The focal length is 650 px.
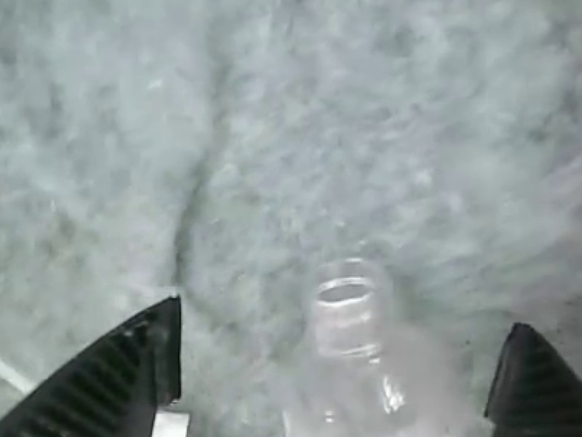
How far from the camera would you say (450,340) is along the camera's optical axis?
0.556 feet

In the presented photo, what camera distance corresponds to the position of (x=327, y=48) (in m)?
0.138

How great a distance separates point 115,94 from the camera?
14.7cm

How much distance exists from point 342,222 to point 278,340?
0.131ft

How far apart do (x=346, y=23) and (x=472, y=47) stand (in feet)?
0.085

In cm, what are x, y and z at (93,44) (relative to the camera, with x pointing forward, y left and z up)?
(14.2, 4.4, 3.9)

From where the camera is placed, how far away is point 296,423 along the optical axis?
0.188 m

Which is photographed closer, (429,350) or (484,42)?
(484,42)

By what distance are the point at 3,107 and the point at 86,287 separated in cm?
5.2

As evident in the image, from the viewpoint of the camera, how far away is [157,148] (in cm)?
15.2

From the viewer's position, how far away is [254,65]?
14.1 cm

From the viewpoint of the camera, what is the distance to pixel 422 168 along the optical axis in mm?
149

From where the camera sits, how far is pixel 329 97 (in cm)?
14.3

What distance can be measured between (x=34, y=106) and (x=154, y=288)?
0.055 metres

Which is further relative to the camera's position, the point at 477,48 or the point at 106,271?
the point at 106,271

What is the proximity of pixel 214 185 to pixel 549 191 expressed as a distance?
2.97 inches

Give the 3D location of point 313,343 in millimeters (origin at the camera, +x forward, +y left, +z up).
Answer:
(174, -6, -33)

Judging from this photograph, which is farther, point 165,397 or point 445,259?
point 445,259

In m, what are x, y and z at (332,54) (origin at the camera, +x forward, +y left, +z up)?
(0.139, -0.009, 0.035)

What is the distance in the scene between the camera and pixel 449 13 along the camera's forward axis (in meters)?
0.133

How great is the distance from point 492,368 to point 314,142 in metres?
0.076
